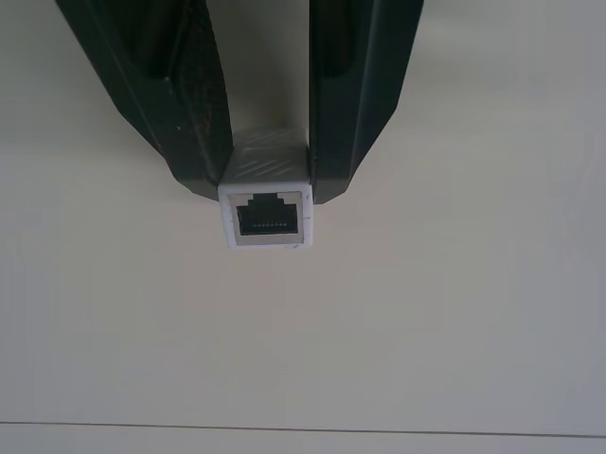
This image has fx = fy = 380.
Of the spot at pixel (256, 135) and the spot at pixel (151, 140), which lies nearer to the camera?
The spot at pixel (151, 140).

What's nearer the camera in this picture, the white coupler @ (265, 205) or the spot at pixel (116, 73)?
The spot at pixel (116, 73).

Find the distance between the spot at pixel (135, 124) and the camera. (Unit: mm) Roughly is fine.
66mm.

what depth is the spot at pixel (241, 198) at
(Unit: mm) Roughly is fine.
82mm.

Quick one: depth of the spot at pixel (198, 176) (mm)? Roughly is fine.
77mm.

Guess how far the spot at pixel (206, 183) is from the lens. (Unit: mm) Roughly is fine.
80mm.

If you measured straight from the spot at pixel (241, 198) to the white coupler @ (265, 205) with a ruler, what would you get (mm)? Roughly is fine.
5mm.

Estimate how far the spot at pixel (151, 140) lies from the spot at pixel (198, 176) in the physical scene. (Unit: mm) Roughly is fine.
12mm.

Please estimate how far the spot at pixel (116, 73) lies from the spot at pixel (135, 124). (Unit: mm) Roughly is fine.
9mm.

